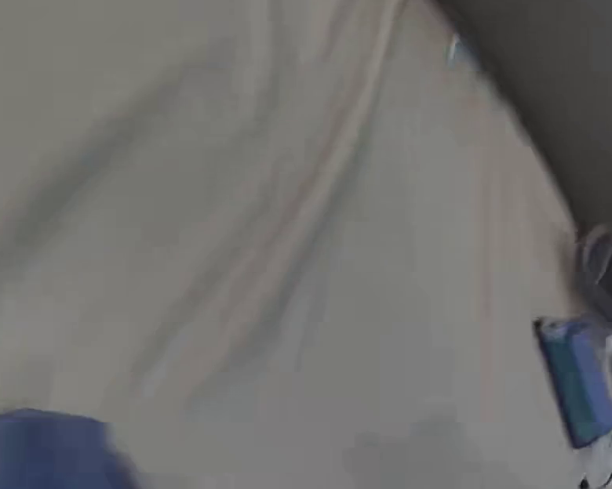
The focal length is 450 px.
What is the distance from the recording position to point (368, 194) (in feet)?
1.279

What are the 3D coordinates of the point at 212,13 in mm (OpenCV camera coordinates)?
(-92, -222, 394)

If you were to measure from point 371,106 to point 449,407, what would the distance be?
0.317 metres

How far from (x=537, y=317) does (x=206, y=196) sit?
39.3 centimetres

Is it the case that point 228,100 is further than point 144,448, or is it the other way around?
point 228,100

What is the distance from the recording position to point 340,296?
0.313 m

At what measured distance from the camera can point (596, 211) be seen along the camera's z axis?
2.146 feet

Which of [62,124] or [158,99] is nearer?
[62,124]

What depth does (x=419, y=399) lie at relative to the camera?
30.6 cm

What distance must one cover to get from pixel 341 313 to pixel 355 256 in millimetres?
54

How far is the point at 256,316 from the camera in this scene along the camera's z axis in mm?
264

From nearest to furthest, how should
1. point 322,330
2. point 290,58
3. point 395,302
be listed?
point 322,330 → point 395,302 → point 290,58

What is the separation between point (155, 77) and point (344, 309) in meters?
0.220

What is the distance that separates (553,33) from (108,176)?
2.585 feet

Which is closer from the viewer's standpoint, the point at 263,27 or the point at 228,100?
the point at 228,100

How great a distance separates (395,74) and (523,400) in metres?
0.415

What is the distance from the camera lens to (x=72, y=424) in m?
0.176

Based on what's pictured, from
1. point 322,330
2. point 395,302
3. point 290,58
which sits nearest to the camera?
point 322,330

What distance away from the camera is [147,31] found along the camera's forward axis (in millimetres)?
333

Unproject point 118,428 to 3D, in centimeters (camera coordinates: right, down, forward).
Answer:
(-9.3, 8.1, 19.0)

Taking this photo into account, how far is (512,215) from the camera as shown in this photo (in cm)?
55.1

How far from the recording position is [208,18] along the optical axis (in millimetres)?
385

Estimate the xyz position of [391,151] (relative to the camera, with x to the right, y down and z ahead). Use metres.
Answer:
(0.083, -0.097, 0.449)
